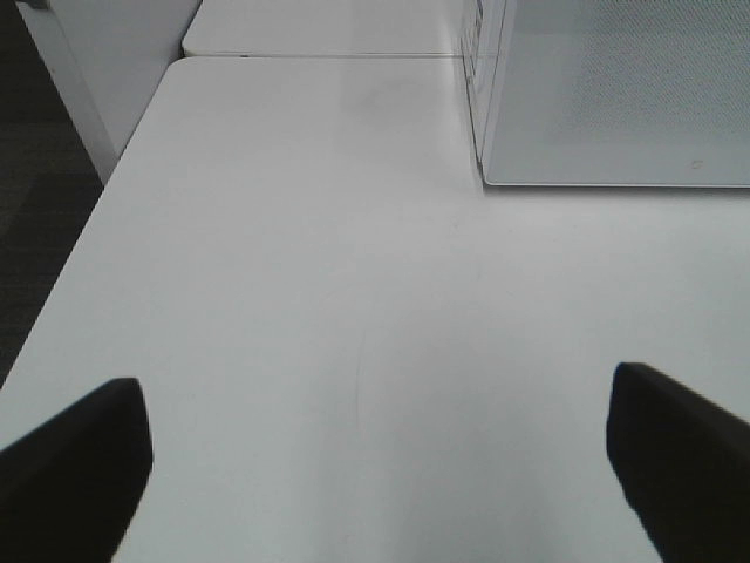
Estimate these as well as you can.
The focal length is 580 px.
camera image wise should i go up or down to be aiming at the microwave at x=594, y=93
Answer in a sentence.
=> In the wrist camera frame, the gripper points at the microwave by going up.
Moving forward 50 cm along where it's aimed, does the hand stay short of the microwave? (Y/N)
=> N
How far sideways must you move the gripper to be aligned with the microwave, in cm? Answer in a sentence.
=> The left/right displacement of the microwave relative to the tool tip is 17.8 cm right.
